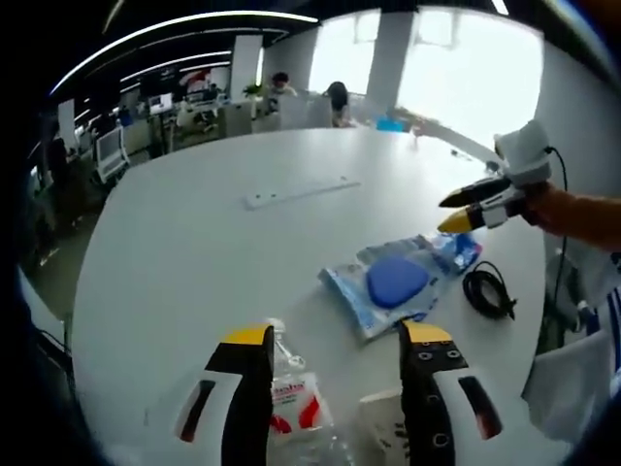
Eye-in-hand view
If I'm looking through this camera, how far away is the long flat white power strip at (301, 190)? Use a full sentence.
The depth of the long flat white power strip at (301, 190) is 17.9 inches.
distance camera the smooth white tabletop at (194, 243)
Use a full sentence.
In camera coordinates, the smooth white tabletop at (194, 243) has a depth of 11.7 inches.
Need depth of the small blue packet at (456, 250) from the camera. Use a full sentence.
The small blue packet at (456, 250) appears at a camera distance of 12.7 inches.
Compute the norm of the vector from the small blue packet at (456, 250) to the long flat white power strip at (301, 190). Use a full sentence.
The vector from the small blue packet at (456, 250) to the long flat white power strip at (301, 190) has a length of 13.7 inches.
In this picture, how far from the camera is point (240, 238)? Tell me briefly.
The distance from the camera to point (240, 238) is 12.6 inches.
